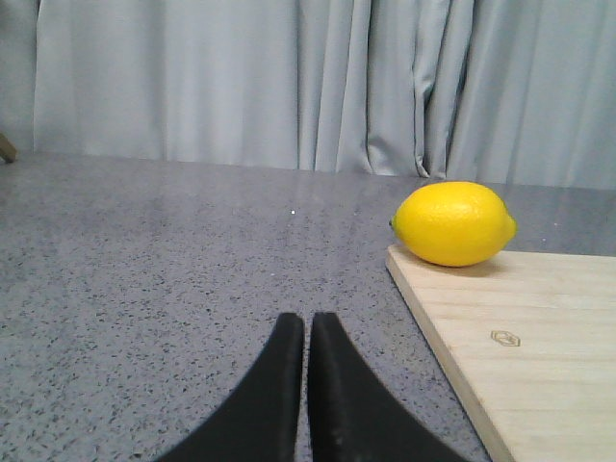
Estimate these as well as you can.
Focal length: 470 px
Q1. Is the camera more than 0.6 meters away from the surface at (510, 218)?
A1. no

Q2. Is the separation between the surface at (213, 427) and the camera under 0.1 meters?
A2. yes

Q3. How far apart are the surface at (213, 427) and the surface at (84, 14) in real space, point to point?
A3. approx. 0.669 meters

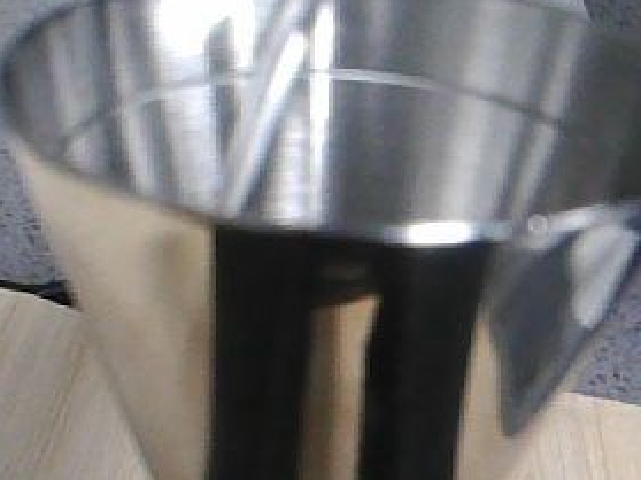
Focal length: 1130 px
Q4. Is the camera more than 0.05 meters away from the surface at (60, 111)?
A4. yes

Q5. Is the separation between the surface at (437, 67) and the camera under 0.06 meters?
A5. no

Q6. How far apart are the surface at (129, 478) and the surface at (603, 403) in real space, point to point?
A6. approx. 0.121 meters

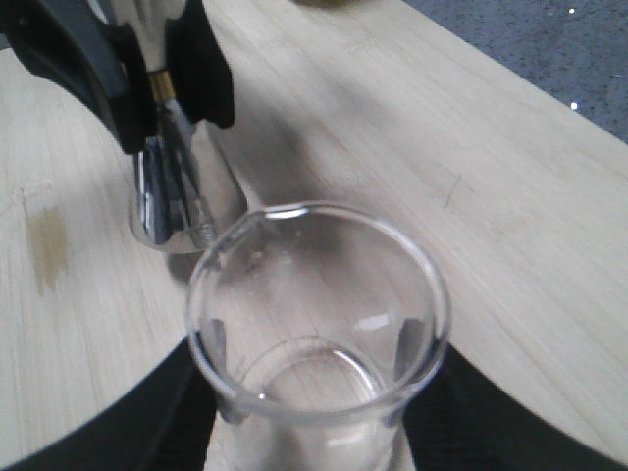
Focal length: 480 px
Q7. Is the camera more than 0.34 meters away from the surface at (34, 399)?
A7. no

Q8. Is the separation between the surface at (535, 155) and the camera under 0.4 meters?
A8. yes

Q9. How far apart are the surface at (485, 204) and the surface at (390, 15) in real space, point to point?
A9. approx. 0.154 meters

